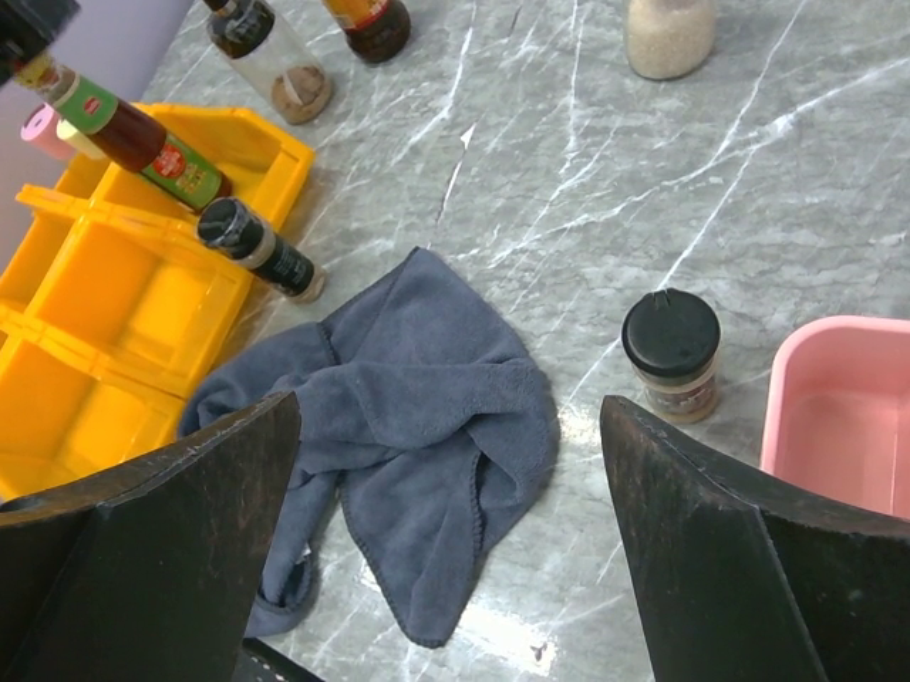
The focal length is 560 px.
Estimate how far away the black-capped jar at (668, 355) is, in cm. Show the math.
Actual span: about 3.7 cm
Endpoints: (627, 355), (717, 355)
Span in the image = 717 - 627 = 90 px
Depth = focal length * actual span / span in the image = 560 * 3.7 / 90 = 23.0 cm
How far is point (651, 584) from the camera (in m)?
0.107
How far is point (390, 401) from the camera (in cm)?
37.6
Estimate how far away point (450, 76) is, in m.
0.504
